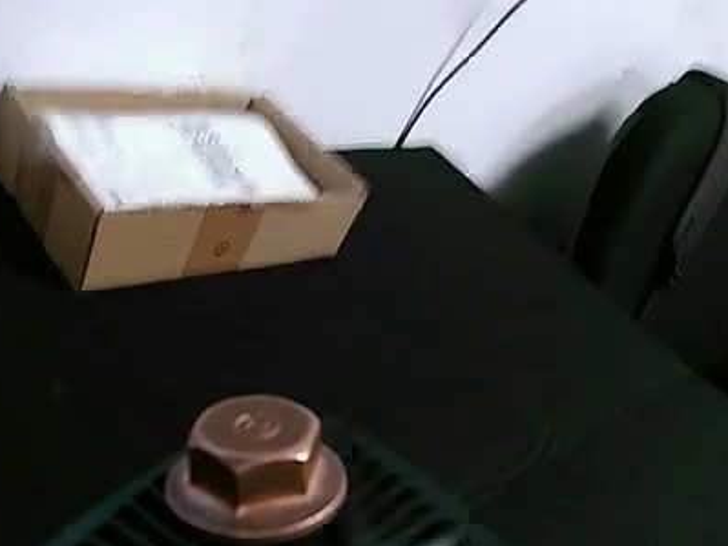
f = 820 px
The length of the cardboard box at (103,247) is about 20.1 cm.
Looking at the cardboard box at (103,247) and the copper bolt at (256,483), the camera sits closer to the copper bolt.
